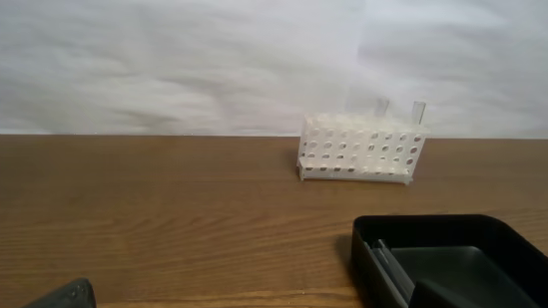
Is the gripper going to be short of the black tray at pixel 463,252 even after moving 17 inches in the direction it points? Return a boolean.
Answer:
false
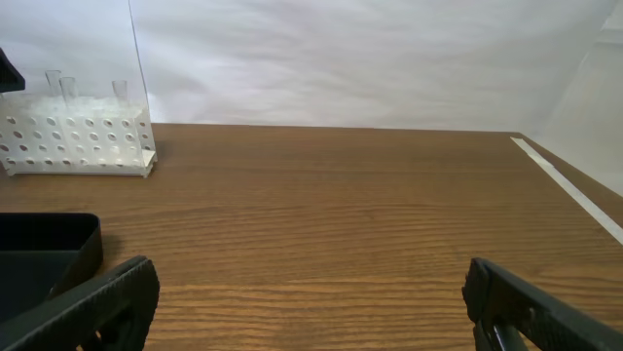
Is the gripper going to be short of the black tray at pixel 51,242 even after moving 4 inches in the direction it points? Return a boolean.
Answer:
true
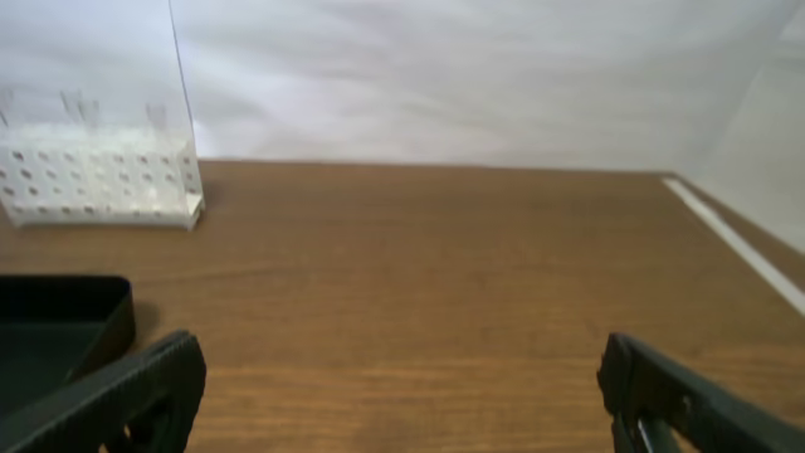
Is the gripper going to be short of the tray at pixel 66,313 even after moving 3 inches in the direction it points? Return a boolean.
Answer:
true
